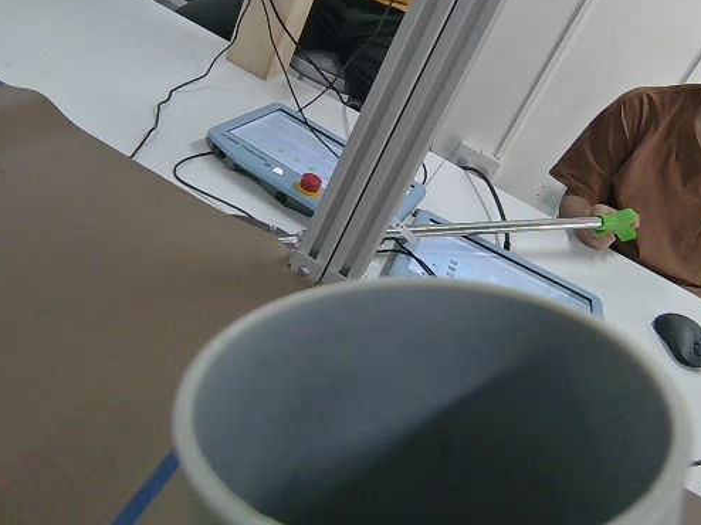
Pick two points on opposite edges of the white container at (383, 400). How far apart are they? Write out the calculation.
Physical size ≈ 8.9 cm
Edge pixels: (176, 401), (681, 401)
Size in the image = 681 - 176 = 505 px
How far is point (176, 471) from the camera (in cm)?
39.5
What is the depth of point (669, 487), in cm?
9.8
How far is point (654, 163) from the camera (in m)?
1.415
